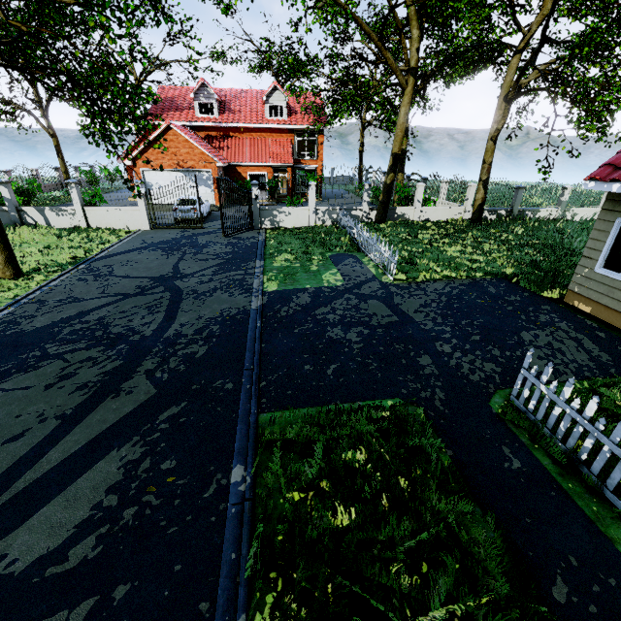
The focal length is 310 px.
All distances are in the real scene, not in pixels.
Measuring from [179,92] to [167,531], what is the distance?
118 ft

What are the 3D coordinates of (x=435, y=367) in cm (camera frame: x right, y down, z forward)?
(255, 116, 636)

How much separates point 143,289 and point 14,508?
7.13 metres

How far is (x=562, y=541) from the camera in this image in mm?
3486

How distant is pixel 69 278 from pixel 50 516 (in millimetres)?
9489

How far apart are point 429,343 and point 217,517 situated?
545 cm

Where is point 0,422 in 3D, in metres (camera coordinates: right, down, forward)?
(-5.02, 1.81, 5.03)

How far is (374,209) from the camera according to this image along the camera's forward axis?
62.5ft

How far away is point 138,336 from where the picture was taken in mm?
7465

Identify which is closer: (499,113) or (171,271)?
(171,271)

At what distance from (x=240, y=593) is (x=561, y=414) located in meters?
5.36

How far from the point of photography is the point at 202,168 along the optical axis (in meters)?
23.6

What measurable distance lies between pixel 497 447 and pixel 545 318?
5191 mm

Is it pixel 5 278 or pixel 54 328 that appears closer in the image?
pixel 54 328

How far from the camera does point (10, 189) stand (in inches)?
641

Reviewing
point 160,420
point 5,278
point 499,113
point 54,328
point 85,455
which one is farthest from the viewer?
point 499,113

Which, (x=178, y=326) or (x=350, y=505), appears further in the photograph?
(x=178, y=326)

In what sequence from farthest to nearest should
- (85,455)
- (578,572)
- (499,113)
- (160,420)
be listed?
(499,113) → (160,420) → (85,455) → (578,572)

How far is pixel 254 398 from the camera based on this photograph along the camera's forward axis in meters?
5.59

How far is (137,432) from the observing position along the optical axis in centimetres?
491

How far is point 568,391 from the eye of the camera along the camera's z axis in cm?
438

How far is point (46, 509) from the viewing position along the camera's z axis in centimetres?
382

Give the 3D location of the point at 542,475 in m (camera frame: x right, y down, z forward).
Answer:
(3.15, 2.24, 4.21)
